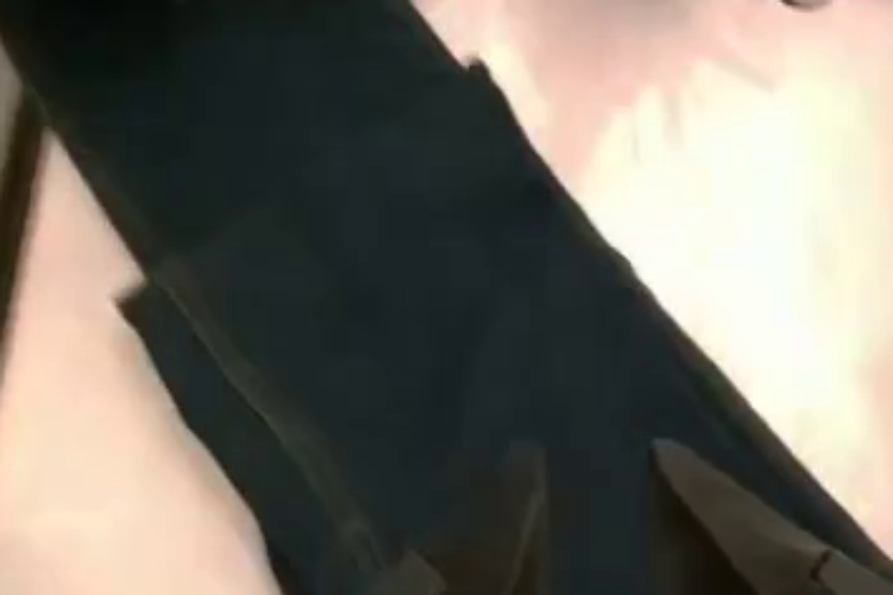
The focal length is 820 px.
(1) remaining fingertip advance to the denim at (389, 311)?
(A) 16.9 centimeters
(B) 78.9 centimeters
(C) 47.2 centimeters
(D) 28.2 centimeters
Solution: D
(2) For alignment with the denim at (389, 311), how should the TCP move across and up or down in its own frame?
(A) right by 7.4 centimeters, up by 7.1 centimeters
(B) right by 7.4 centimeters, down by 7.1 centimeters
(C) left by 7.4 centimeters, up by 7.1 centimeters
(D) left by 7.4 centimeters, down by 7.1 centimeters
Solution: D
